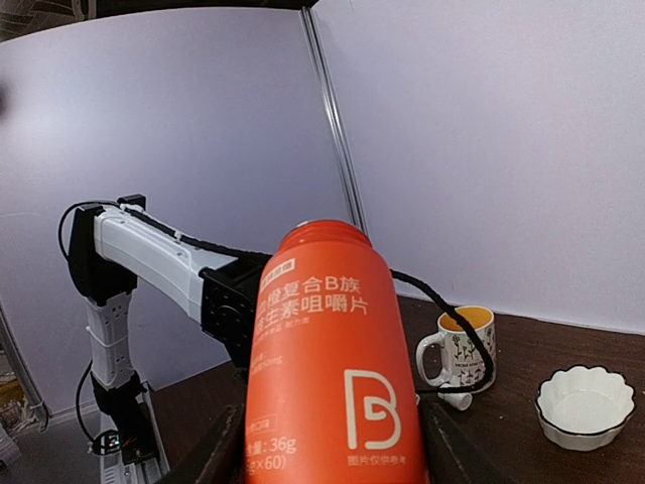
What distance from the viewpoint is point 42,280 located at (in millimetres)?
582

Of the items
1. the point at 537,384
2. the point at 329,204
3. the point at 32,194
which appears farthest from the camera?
the point at 329,204

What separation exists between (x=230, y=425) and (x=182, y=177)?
78.9cm

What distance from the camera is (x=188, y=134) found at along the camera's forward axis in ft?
2.524

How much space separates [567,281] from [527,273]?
0.095 metres

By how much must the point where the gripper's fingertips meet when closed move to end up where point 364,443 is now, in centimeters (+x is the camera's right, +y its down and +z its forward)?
(0.7, -0.9, -2.4)

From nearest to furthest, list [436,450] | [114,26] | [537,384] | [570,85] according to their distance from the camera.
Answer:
[436,450]
[537,384]
[570,85]
[114,26]

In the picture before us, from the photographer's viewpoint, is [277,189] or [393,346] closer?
[393,346]

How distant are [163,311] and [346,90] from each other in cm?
78.2

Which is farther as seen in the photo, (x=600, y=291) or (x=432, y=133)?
(x=432, y=133)

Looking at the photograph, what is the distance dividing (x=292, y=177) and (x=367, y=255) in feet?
2.782

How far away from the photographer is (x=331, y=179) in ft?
3.334

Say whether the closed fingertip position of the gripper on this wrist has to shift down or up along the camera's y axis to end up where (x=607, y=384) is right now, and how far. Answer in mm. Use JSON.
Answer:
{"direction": "down", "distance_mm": 143}

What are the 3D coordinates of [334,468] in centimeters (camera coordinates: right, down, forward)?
(0.1, 4.9, 6.2)

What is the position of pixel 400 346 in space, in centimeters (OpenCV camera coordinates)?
(2.2, 3.2, 9.8)

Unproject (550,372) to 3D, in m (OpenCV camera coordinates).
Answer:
(0.358, 0.212, 0.440)

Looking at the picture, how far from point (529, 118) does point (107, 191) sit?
0.902m

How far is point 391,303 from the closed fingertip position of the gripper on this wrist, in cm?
4.3

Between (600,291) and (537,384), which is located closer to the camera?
(537,384)

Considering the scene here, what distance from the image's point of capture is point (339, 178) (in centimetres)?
103.4

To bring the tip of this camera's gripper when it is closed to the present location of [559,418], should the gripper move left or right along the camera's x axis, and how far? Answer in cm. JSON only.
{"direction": "right", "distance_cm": 30.3}

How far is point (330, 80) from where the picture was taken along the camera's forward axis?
978mm

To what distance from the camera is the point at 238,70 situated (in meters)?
0.829

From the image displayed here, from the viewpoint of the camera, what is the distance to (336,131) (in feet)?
3.300

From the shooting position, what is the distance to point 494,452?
33.7 centimetres

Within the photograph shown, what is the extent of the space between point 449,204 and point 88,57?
94.8 cm

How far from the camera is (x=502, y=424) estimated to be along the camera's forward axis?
380 millimetres
